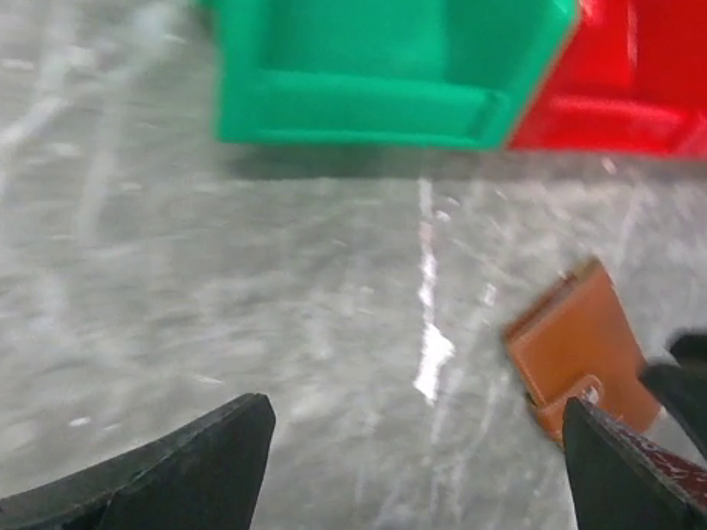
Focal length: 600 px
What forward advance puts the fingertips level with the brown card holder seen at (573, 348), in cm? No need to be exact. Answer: The brown card holder seen at (573, 348): 12 cm.
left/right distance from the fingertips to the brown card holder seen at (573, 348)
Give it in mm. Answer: That's 68 mm to the right.
